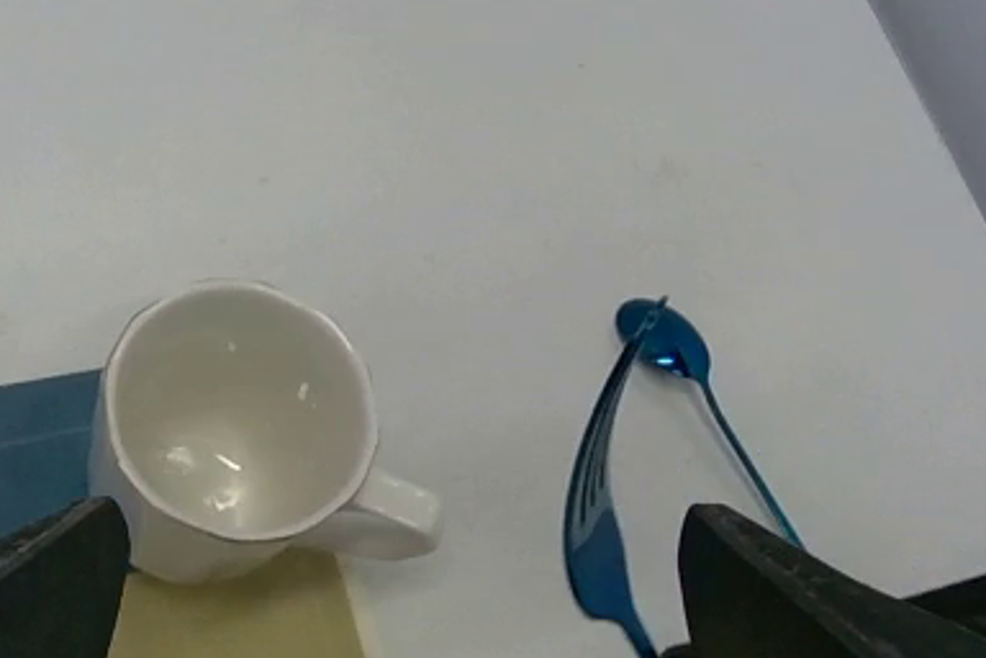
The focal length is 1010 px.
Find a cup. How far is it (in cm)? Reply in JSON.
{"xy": [234, 407], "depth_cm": 36.0}
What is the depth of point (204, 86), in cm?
46.6
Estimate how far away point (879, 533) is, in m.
0.53
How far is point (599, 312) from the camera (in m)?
0.51
